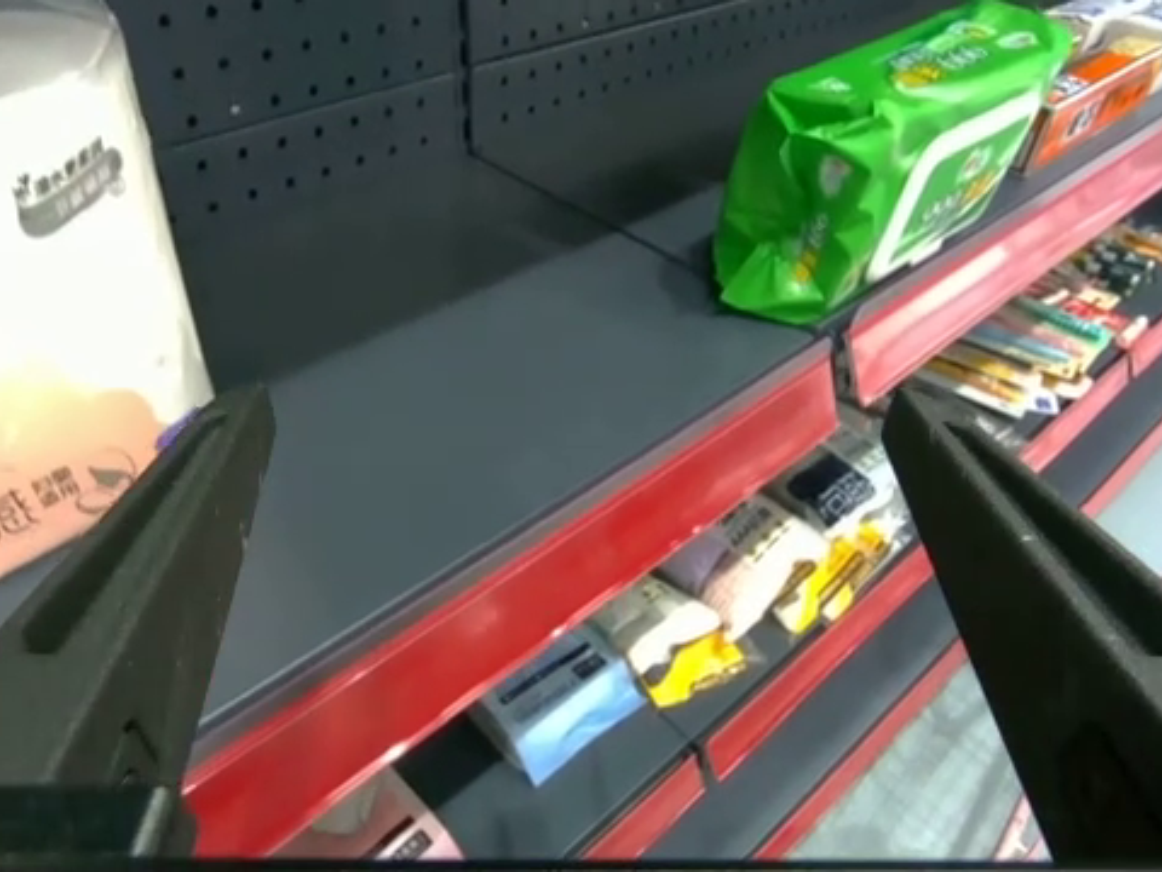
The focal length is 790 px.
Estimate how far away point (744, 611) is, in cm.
73.1
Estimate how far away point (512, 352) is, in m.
0.385
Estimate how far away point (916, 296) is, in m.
0.412
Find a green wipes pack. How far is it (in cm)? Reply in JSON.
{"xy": [882, 136], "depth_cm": 32.3}
